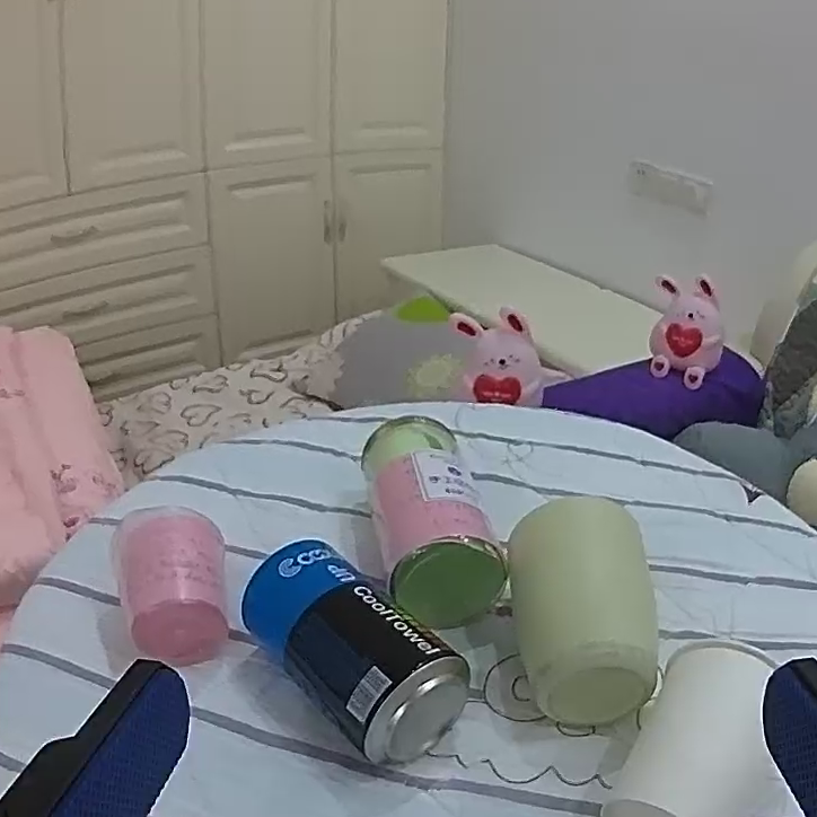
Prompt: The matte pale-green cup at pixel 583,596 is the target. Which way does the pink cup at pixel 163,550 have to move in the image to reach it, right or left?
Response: right

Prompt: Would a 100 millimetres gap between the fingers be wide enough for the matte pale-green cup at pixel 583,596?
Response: yep

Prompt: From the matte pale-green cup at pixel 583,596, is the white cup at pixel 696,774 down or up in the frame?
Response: down

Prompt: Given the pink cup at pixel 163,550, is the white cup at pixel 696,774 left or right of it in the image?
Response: right

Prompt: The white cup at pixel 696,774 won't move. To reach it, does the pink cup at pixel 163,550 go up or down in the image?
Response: down

